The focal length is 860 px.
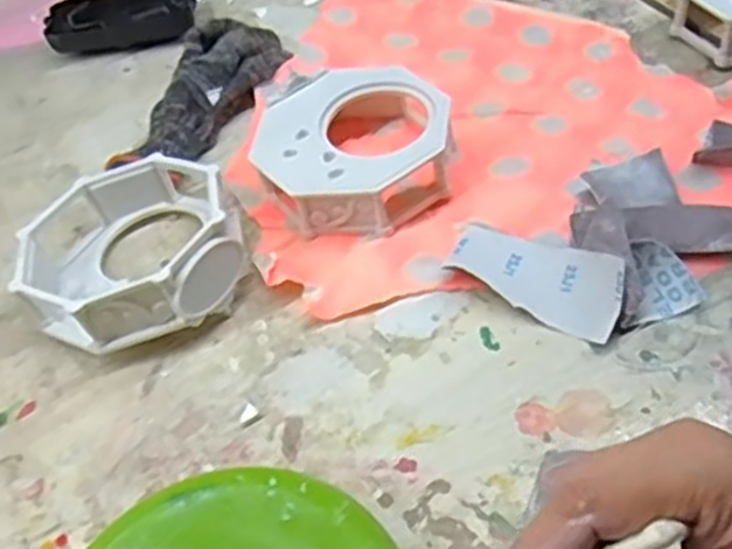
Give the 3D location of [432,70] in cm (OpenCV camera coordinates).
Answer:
(4.6, -14.2, 59.4)

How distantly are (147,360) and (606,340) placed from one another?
0.238 metres

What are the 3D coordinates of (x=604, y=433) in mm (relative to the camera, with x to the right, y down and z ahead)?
(110, 74, 391)

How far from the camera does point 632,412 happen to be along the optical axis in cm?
39.8

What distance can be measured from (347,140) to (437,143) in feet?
0.275

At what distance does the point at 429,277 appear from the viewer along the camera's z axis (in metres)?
0.467

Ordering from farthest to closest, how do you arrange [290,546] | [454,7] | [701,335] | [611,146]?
[454,7] → [611,146] → [701,335] → [290,546]

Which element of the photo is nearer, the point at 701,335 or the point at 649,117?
the point at 701,335

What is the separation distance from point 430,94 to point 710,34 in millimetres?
210

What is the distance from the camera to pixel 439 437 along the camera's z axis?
1.324ft

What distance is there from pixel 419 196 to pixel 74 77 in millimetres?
300

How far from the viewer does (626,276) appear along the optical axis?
0.426m

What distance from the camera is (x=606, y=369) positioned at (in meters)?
0.416

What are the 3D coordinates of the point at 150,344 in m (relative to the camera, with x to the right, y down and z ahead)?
(-0.115, 0.037, 0.465)

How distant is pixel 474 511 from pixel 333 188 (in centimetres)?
19.3

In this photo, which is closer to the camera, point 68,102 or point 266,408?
point 266,408

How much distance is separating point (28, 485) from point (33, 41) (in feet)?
1.310

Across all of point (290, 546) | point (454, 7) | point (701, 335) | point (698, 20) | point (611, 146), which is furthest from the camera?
point (454, 7)

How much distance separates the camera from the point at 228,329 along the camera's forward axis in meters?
0.464

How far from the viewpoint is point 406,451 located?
1.314 feet

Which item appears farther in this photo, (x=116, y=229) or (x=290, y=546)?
(x=116, y=229)

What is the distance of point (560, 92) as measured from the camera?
1.832 feet

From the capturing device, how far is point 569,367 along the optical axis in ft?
1.376
